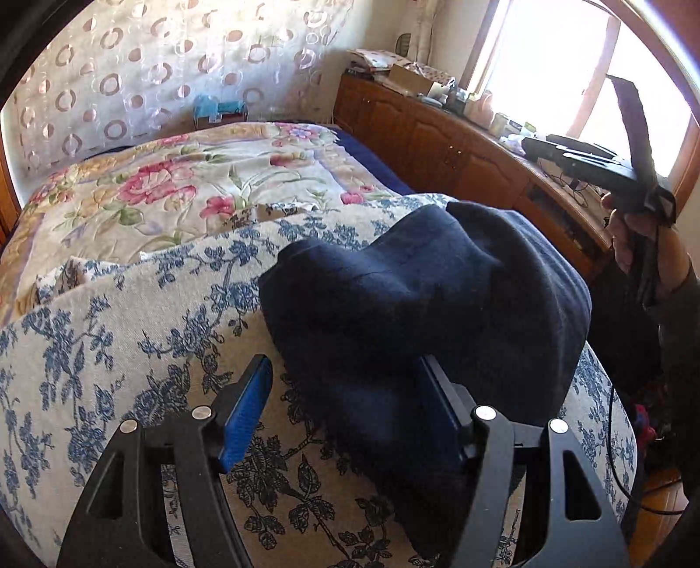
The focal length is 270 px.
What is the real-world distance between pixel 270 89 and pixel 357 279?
5.920 feet

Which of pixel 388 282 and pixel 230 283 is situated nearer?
pixel 388 282

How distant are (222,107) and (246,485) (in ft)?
5.761

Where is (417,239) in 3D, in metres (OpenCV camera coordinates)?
(0.043, -0.032, 0.151)

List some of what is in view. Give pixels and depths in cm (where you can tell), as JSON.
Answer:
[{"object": "dark navy garment", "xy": [429, 297], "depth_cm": 12.1}, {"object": "wooden cabinet", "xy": [438, 140], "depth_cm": 114.9}, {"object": "pink-flowered quilt", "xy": [188, 188], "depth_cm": 62.0}, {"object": "bright window", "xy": [569, 57]}]

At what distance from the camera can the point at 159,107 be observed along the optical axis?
39.87 inches

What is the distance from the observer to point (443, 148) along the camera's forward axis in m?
1.144

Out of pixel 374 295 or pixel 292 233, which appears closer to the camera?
pixel 374 295

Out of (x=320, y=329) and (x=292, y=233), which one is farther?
(x=292, y=233)

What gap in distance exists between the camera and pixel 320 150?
912mm

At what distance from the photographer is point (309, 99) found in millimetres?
1472

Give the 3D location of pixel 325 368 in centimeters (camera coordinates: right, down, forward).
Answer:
(-0.8, 3.2, 11.6)

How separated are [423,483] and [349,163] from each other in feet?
3.216

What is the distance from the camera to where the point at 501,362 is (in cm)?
11.4

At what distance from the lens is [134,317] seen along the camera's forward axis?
0.122 metres

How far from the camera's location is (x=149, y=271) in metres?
0.141

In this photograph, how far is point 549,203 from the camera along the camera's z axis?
2.723 ft

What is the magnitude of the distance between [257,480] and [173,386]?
0.200 ft
